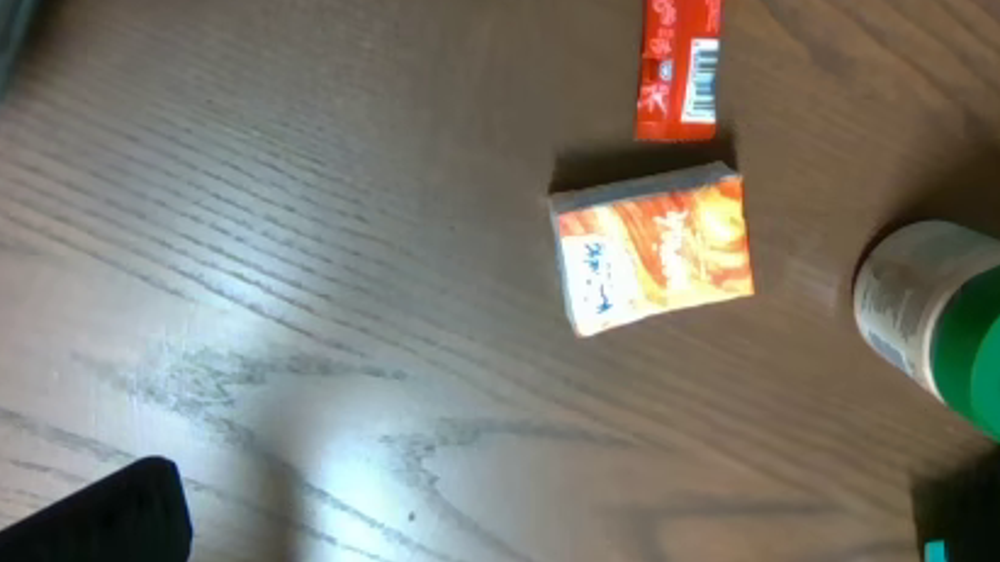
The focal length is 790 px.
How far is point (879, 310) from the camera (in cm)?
33.2
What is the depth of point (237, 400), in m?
0.318
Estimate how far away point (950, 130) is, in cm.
34.3
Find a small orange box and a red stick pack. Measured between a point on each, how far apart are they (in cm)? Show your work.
Small orange box: at (655, 237), depth ~ 29.7 cm
Red stick pack: at (665, 81), depth ~ 30.4 cm
Difference across the image ~ 6.0 cm
Depth difference = 30.4 - 29.7 = 0.7 cm
Straight-line distance = sqrt(difference across the image**2 + depth difference**2) = sqrt(6.0**2 + 0.7**2) = 6.0 cm
